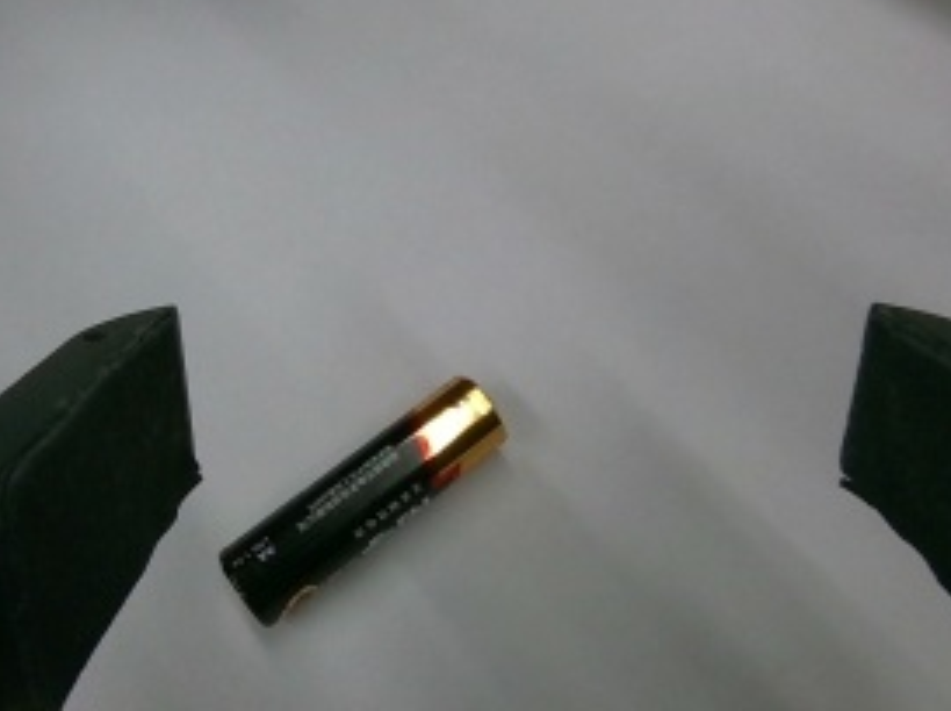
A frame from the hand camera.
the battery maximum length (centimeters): 4.8
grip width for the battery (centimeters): 1.3
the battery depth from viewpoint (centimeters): 11.7
